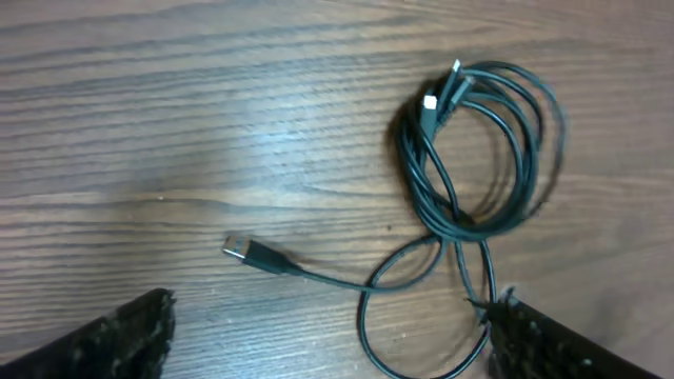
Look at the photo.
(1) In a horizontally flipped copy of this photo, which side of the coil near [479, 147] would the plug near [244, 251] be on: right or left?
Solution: right
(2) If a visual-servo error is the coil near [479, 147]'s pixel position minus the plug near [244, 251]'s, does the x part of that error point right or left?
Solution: right
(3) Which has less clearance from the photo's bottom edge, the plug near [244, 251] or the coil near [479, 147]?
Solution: the plug
